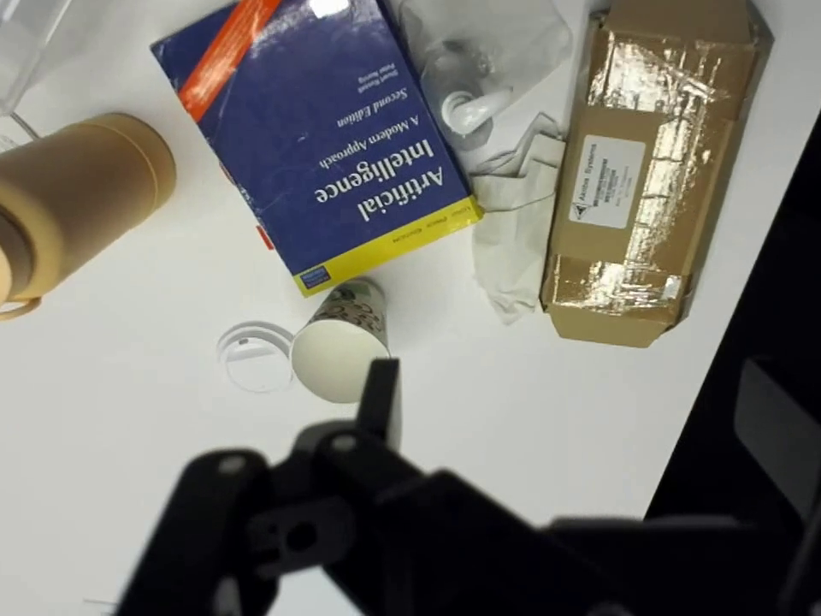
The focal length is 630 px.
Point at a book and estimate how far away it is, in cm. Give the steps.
Position in the image: (316, 140)
Edge pixels: (226, 173), (417, 84)
Size in the image = sqrt((417 - 226)^2 + (173 - 84)^2) = 211 px
Actual size ≈ 18.1 cm
Distance from the camera = focal length * actual size / size in the image = 630 * 18.1 / 211 = 54.0 cm
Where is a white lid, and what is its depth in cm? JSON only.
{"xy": [256, 360], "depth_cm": 66.0}
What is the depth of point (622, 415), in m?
0.729
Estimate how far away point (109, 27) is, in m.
0.524
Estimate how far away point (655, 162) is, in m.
0.535
